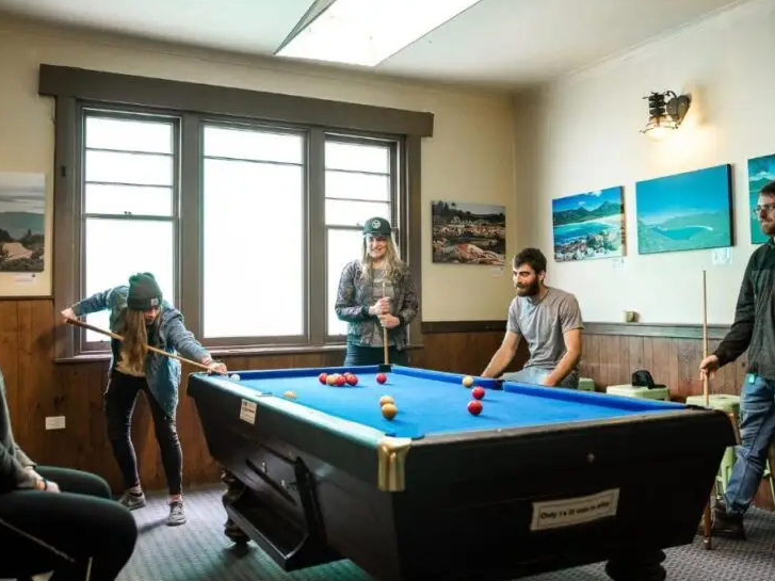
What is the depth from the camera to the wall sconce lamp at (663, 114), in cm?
402.0
